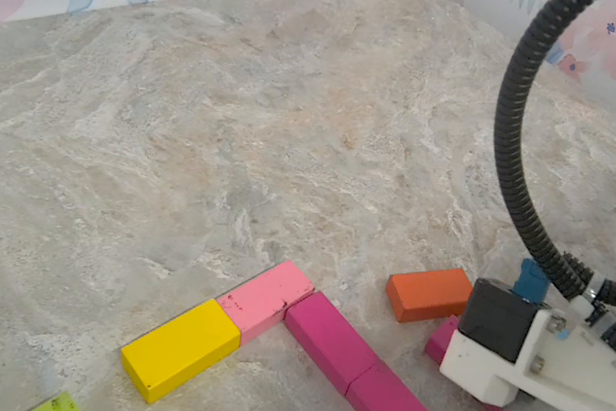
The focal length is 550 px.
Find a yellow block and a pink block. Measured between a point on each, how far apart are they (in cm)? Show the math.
Yellow block: at (195, 341), depth ≈ 30.8 cm
Pink block: at (255, 304), depth ≈ 33.6 cm
Gap in the image plane ≈ 3.3 cm
Depth gap = 33.6 - 30.8 = 2.8 cm
Total distance = √(gap in the image plane² + depth gap²) = √(3.3² + 2.8²) = 4.3 cm
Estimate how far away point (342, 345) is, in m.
0.33
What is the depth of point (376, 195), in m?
0.45
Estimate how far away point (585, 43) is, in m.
0.71
